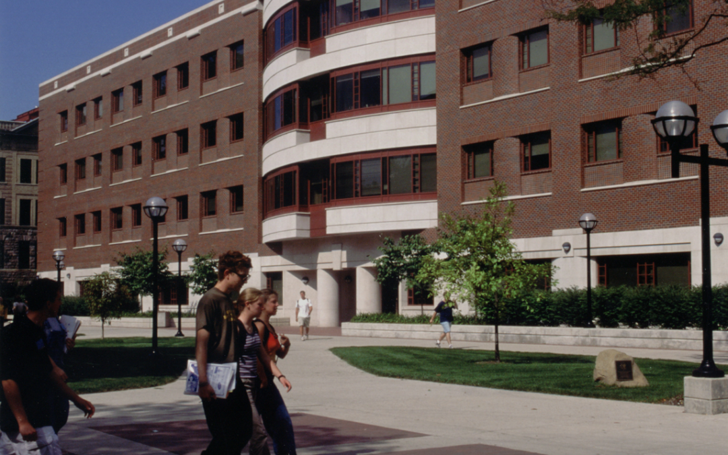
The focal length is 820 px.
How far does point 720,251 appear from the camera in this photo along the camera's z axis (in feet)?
80.2

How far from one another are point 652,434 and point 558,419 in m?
1.55

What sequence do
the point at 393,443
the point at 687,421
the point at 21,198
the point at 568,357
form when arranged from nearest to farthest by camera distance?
1. the point at 393,443
2. the point at 687,421
3. the point at 568,357
4. the point at 21,198

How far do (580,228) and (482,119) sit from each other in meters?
6.03

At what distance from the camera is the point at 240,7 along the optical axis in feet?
142

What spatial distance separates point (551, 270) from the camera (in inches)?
886

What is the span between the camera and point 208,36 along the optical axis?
1777 inches

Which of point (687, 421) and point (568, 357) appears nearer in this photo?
point (687, 421)

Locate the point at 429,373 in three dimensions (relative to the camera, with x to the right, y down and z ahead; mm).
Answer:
(1313, 2952, 16578)

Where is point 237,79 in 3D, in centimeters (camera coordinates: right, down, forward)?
(-663, -778, 4312)

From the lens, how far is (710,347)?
11367 mm

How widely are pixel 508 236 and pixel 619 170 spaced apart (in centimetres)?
802

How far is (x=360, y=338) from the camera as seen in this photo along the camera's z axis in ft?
99.6

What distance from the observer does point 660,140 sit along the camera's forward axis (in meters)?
26.5

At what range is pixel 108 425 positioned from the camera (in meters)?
10.2

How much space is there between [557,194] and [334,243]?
11.5 meters

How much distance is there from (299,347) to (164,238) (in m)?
26.3

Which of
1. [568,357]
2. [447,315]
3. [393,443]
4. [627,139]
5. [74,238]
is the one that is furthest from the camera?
[74,238]

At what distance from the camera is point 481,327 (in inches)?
1057

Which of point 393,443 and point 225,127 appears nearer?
point 393,443

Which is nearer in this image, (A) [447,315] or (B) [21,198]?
(A) [447,315]

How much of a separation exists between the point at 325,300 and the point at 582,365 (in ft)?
69.8

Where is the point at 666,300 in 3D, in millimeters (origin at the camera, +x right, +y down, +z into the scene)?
(8609, 2068, 23344)
